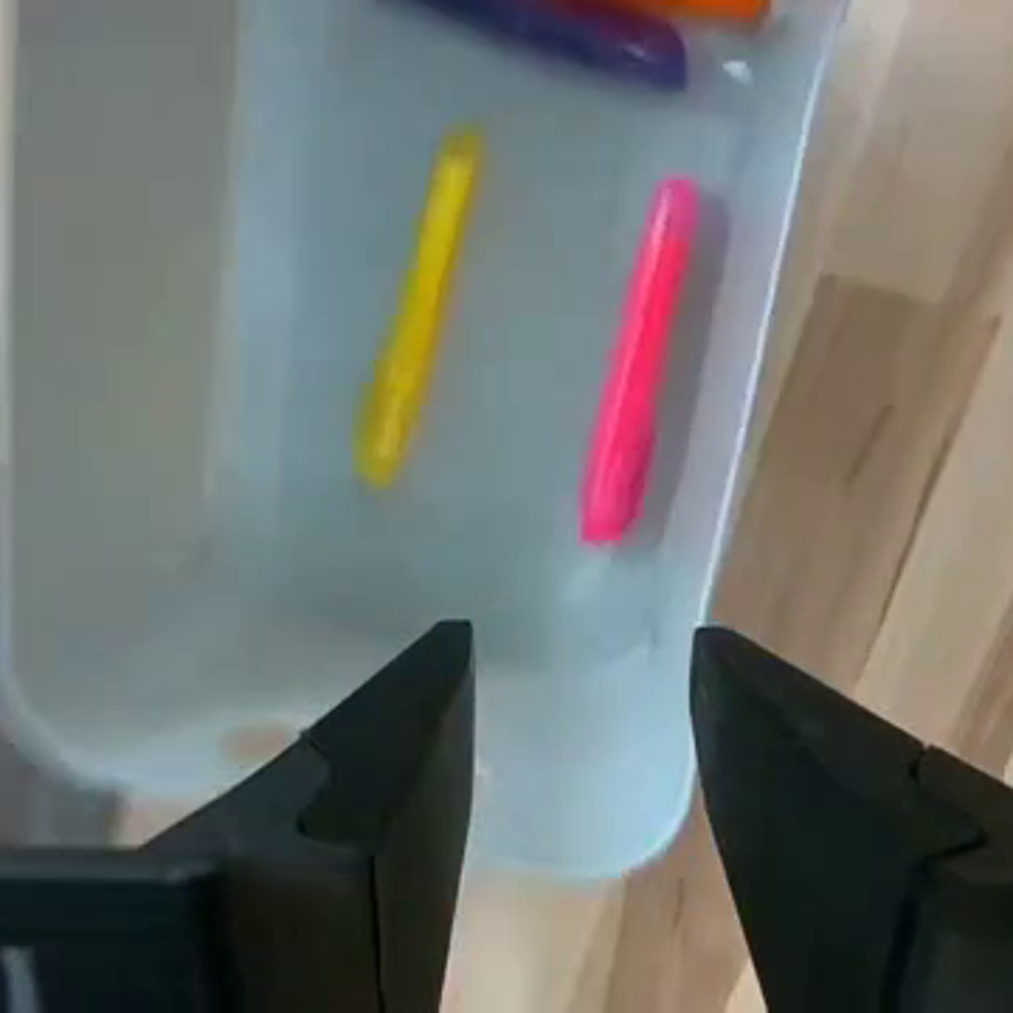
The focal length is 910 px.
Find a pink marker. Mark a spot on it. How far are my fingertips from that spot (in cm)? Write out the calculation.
Where the fingertips would meet: at (601, 673), depth ≈ 11.0 cm
Pink marker: at (637, 358), depth ≈ 21.9 cm
Ahead = object depth − fingertip depth = 21.9 − 11.0 = 10.9 cm
Right of the fingertips ≈ 1.9 cm
Down from the fingertips ≈ -5.6 cm
Straight-line distance = √(ahead² + right² + down²) = √(10.9² + 1.9² + (-5.6)²) = 12.4 cm
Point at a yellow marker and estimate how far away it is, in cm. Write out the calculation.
Position in the image: (417, 305)
Edge pixels: (368, 482), (476, 132)
Size in the image = √((476 − 368)² + (482 − 132)²) = 366 px
Actual size ≈ 8.9 cm
Distance = focal length × actual size ÷ size in the image = 910 × 8.9 ÷ 366 = 22.1 cm
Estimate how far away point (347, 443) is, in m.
0.234
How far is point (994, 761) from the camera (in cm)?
23.5
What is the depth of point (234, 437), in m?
0.237
